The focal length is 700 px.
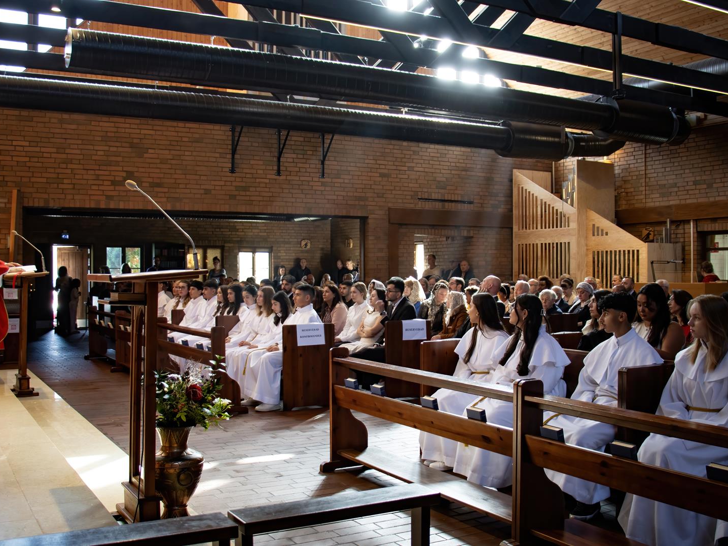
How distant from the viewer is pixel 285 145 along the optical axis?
1416 cm

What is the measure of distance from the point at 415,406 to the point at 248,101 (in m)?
7.33

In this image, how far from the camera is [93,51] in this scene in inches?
281

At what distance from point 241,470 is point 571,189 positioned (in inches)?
483

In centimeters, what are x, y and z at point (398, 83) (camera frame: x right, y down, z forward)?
(42, -229, 847)

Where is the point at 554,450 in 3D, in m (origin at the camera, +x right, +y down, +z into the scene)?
(0.89, 0.83, 3.25)

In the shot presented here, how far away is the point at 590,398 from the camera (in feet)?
14.9

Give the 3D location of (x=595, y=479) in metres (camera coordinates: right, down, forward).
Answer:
(1.02, 0.91, 3.08)

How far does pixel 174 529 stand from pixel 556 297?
272 inches

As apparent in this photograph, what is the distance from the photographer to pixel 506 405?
4.63 metres

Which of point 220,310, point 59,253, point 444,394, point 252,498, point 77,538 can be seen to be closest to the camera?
point 77,538

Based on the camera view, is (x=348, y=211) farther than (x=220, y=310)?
Yes

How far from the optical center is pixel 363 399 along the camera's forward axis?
4.72m

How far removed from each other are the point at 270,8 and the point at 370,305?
3478 mm

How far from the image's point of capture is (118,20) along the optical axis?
8.01 meters

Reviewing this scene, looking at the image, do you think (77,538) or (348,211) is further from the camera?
(348,211)

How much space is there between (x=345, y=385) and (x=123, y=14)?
5446 millimetres

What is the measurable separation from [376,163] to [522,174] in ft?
12.0

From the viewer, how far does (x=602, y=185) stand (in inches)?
602

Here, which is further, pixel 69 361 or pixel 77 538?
pixel 69 361

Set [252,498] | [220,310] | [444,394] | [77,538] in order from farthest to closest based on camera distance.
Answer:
[220,310]
[444,394]
[252,498]
[77,538]

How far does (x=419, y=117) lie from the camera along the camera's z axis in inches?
455

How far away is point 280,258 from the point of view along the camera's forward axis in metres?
19.9
